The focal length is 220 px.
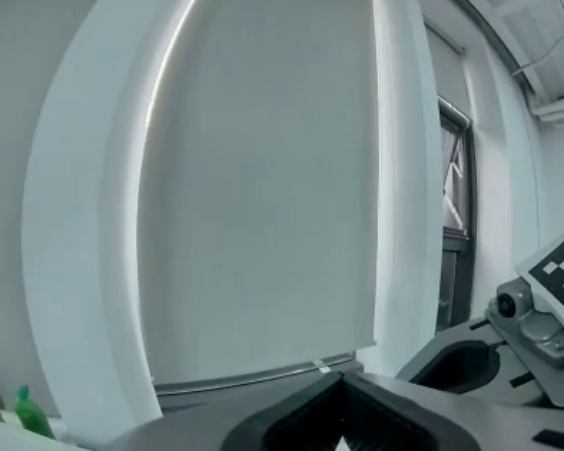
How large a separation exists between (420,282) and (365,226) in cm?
26.6

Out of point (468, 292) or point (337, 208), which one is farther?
point (468, 292)

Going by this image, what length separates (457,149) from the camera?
3.639 ft

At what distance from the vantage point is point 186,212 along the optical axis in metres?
0.573

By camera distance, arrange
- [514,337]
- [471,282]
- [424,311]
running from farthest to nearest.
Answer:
1. [471,282]
2. [424,311]
3. [514,337]

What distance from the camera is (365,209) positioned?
71.2cm

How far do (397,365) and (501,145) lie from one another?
142.2 centimetres

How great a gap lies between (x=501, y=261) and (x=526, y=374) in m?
1.349

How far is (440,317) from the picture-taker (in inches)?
41.83

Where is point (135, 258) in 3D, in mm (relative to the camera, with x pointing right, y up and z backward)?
(-365, -66, -508)

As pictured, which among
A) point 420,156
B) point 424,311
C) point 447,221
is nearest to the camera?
point 424,311

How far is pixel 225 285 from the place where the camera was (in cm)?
57.9

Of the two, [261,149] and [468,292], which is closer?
[261,149]

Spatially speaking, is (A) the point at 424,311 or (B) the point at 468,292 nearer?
(A) the point at 424,311

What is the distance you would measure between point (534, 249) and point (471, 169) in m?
0.842

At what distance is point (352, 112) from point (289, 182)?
365 millimetres

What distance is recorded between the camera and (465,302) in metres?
0.978

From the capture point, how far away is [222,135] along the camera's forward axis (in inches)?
24.06

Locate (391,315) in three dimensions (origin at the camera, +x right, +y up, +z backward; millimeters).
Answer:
(390, -322, -665)

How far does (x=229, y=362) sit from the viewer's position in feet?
1.806

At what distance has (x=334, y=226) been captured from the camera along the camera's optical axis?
0.677 metres

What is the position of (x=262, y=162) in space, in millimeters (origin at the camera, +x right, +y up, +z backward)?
(-57, 179, -635)

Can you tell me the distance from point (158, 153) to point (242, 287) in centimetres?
41.7
